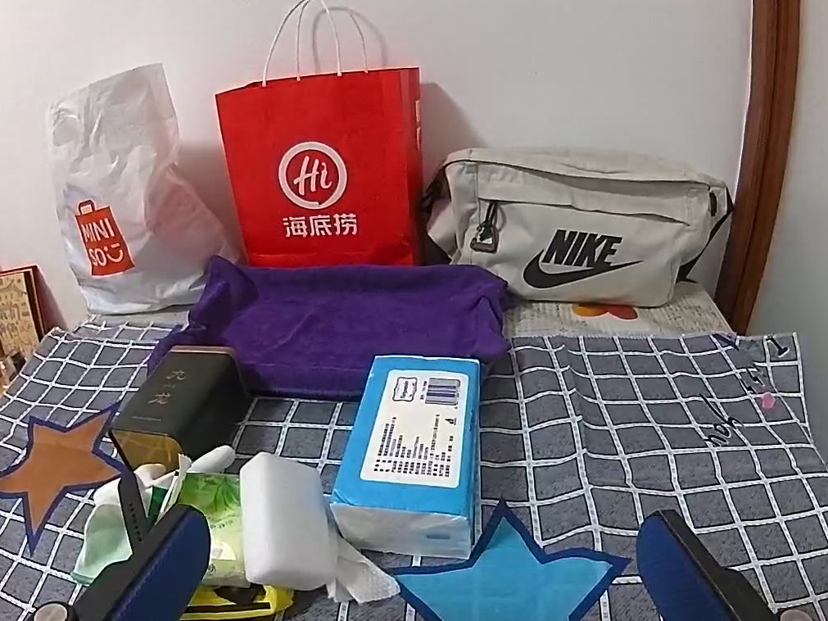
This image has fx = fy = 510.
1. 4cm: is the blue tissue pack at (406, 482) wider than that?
yes
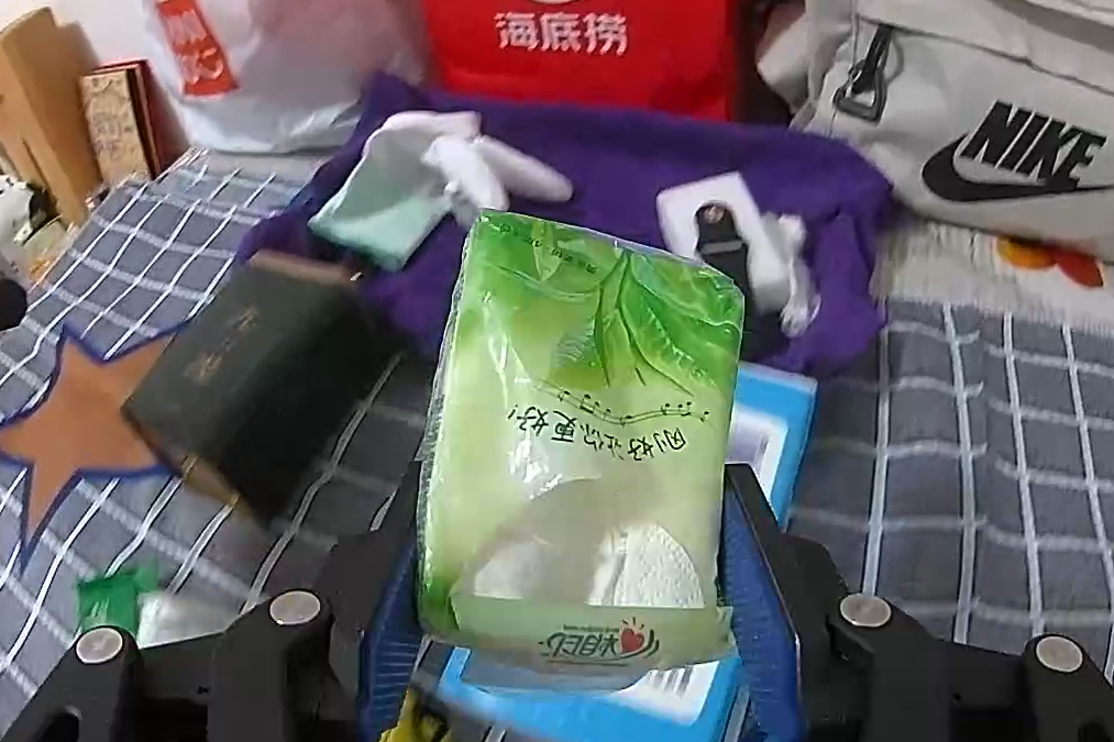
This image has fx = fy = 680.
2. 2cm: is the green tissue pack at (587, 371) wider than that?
yes
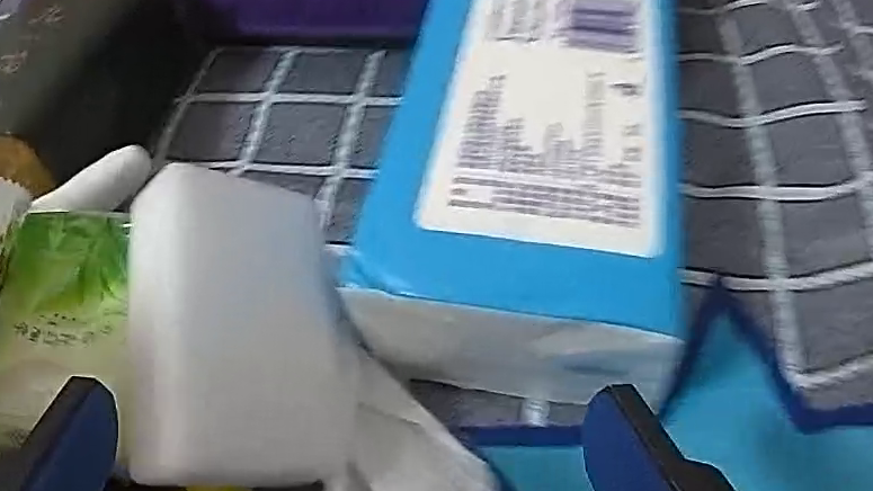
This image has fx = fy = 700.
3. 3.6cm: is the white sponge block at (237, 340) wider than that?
yes
